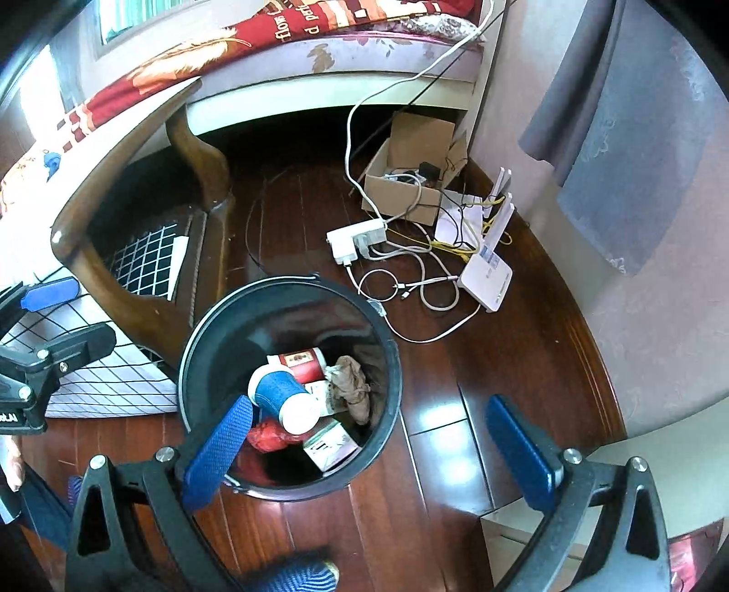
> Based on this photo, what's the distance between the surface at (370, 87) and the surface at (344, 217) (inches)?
~14.8 in
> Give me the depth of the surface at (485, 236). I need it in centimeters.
~64.6 cm
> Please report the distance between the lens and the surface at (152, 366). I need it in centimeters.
~23.9 cm
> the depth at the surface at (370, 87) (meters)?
~0.540 m
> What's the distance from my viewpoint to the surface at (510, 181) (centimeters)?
~65.1 cm
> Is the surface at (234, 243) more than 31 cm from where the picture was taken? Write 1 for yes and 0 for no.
1
